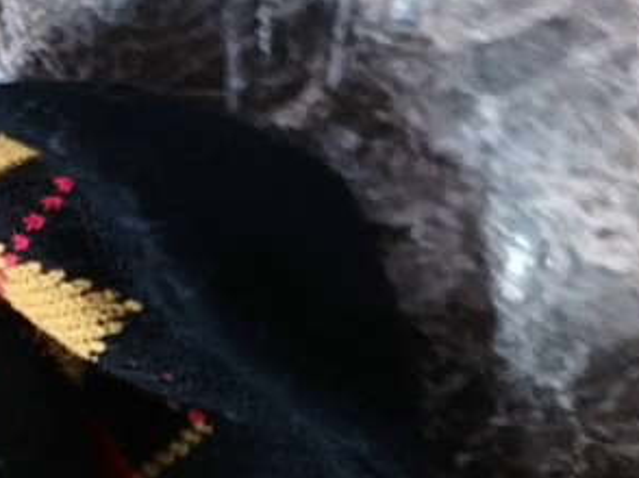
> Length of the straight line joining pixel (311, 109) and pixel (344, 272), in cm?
About 1.9 centimeters, straight-line.
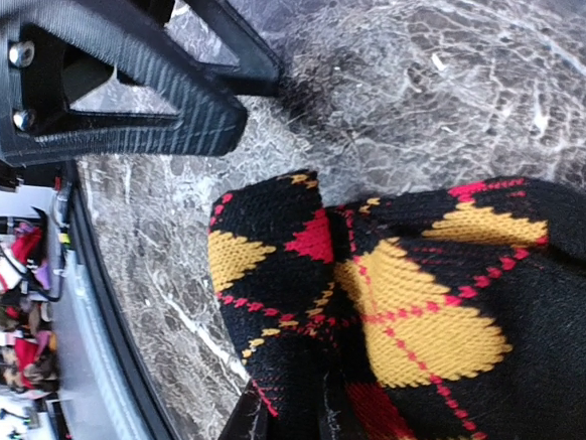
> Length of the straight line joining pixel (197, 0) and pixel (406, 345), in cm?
About 12.5 centimeters, straight-line.
